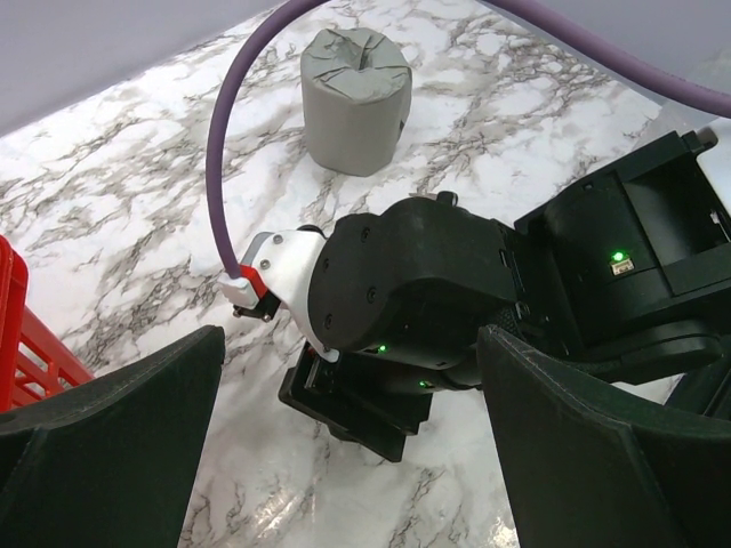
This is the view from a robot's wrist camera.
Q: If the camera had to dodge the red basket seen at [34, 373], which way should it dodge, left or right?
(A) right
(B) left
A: (A) right
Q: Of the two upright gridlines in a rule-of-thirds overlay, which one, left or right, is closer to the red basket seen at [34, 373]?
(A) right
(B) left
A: (B) left
